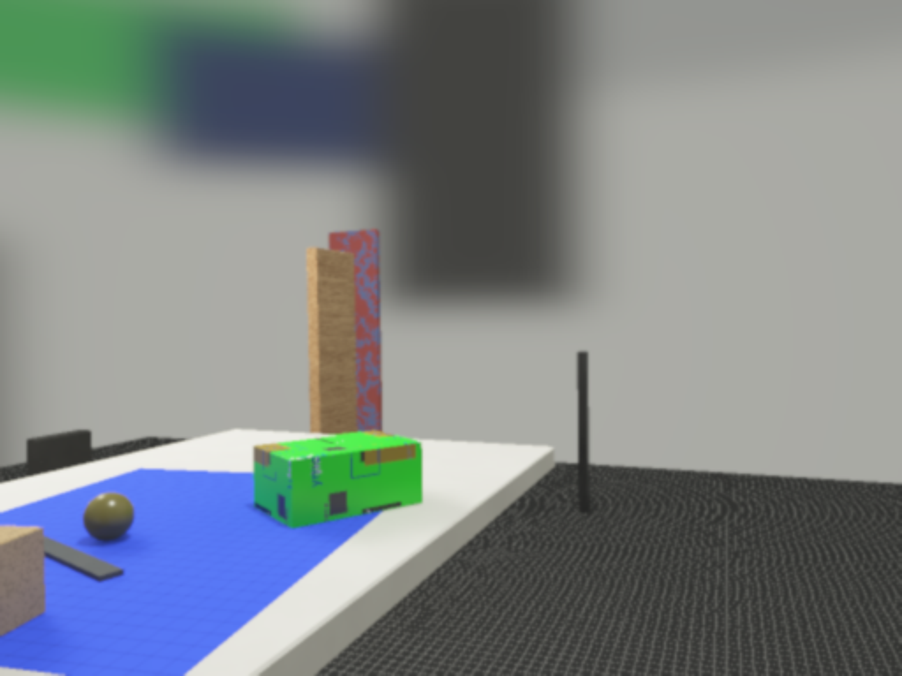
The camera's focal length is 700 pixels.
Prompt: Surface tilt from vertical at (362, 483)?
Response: ~0°

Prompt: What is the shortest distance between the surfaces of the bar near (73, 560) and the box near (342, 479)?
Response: ~14.3 cm

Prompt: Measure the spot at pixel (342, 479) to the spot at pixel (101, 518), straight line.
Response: ~19.9 cm

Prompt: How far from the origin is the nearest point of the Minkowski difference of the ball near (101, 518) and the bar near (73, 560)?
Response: ~1.7 cm

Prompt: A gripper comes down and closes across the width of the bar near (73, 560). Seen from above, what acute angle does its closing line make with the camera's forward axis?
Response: ~38°

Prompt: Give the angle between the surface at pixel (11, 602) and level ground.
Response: ~90°

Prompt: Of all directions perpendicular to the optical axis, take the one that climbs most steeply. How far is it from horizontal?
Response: ~89°

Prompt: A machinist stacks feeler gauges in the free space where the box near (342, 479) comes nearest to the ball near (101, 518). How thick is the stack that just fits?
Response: ~11.3 cm

